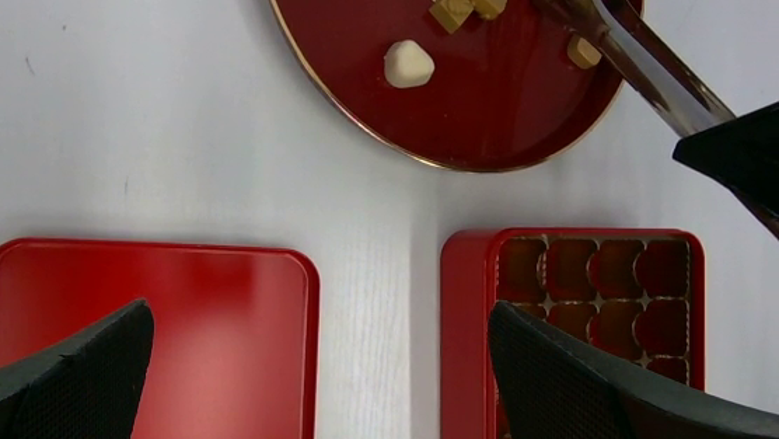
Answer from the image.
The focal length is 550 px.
(1) From the camera's perspective, does the hand sit right or left of the red box at x=621, y=289?
Solution: left
(2) Tell me: does a rightward step of the gripper take it toward the round red plate at x=506, y=103?
Solution: yes
(3) Would the fingertips stop short of being level with the red box at x=621, y=289 if the gripper moved 0.3 metres the way it points?
Solution: no
(4) With the round red plate at x=506, y=103 as the fixed target, is the red box at x=621, y=289 moved down or up in the image?
Solution: up
